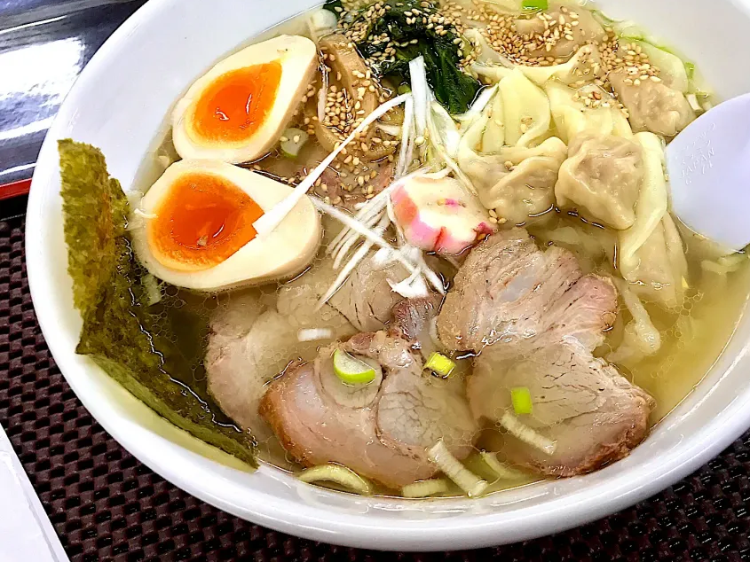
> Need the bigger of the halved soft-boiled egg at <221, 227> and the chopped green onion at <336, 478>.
The halved soft-boiled egg.
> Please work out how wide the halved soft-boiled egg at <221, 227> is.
0.037 m.
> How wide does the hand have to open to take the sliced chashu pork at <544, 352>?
0.047 m.
